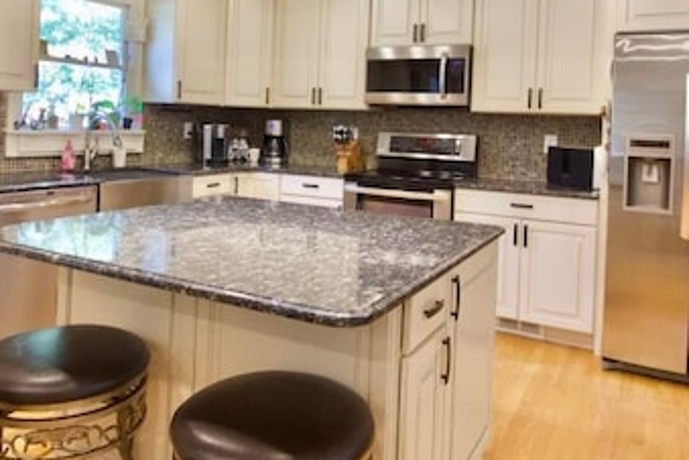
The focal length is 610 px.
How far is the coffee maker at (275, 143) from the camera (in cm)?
495.3
